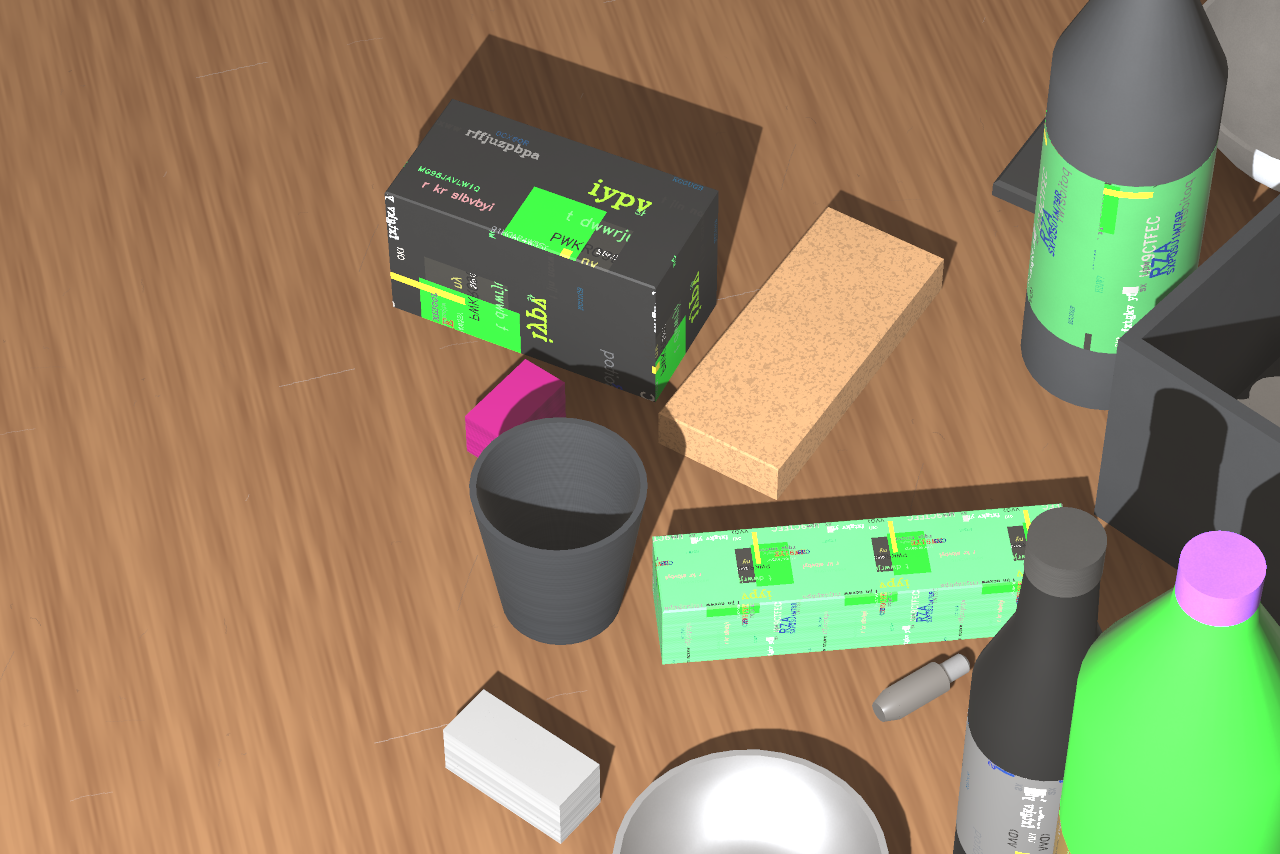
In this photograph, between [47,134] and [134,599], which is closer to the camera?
[134,599]

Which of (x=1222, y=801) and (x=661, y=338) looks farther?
(x=661, y=338)

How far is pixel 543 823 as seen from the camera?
1652mm

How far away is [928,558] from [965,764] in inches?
6.08

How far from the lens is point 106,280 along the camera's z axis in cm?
186.0

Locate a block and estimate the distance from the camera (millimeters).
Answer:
(514, 405), 1777 millimeters

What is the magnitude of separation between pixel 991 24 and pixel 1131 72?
1.057 feet

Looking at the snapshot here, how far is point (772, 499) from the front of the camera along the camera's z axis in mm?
1773

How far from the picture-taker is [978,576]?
1.70 m

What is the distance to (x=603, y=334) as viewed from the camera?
1.79 m

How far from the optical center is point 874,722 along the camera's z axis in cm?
169.3

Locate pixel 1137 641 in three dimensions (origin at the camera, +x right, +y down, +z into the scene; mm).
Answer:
(177, 76, 1388)

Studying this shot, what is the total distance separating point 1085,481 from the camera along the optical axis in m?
1.78

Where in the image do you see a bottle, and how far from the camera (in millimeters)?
(1030, 692), 1506 millimeters

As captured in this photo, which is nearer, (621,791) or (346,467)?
(621,791)

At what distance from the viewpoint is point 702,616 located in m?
1.69

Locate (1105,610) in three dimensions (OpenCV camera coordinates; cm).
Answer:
(20.6, 8.1, 173.2)

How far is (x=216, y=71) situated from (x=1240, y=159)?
508mm

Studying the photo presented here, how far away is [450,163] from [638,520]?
0.729 ft
